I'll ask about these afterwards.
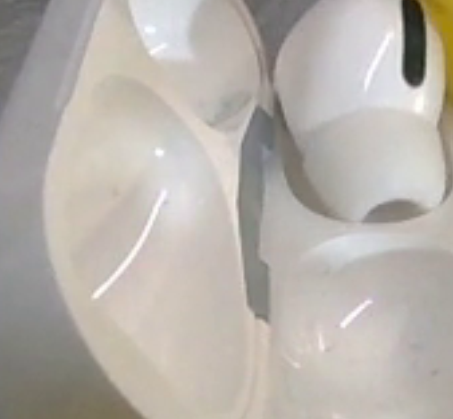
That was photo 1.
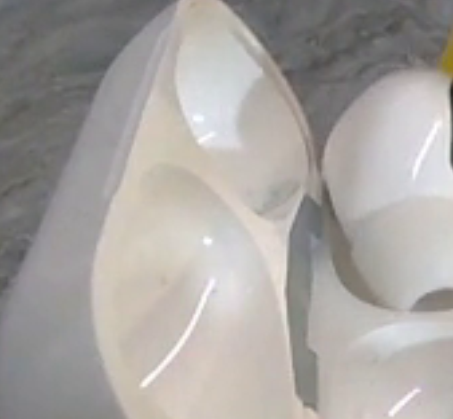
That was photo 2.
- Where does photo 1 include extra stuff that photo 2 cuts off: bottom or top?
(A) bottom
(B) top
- A
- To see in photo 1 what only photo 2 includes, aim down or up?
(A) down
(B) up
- B
